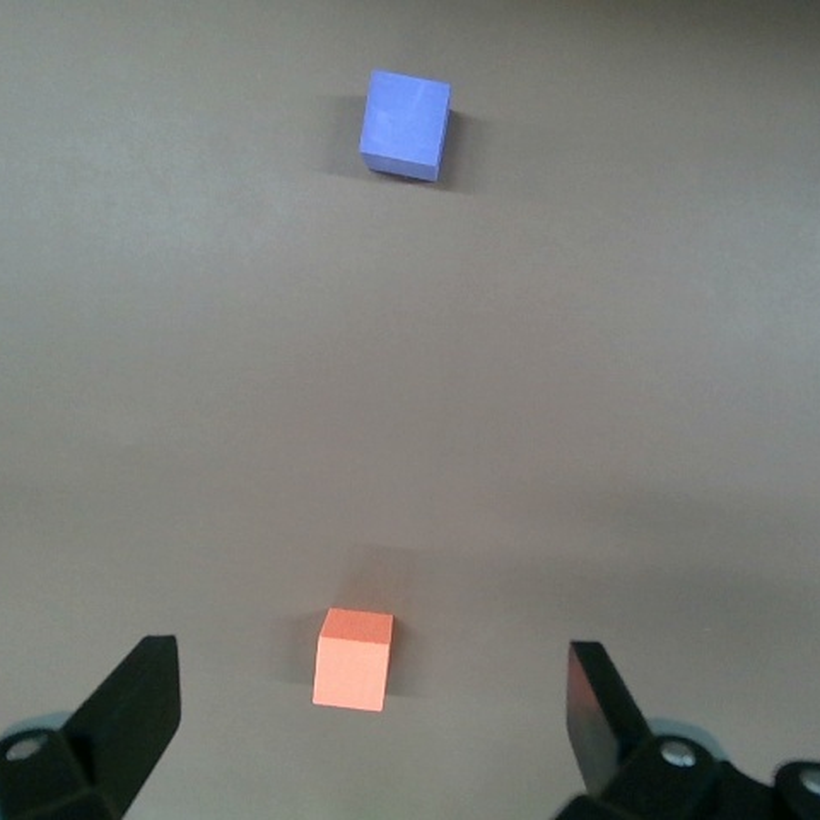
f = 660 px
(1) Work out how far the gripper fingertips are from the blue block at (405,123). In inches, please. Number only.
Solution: 17.0
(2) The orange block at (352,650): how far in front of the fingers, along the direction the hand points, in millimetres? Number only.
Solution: 381
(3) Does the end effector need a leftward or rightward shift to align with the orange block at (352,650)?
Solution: left
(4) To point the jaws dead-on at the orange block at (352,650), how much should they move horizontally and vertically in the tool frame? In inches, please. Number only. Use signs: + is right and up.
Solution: -1.8, -7.4
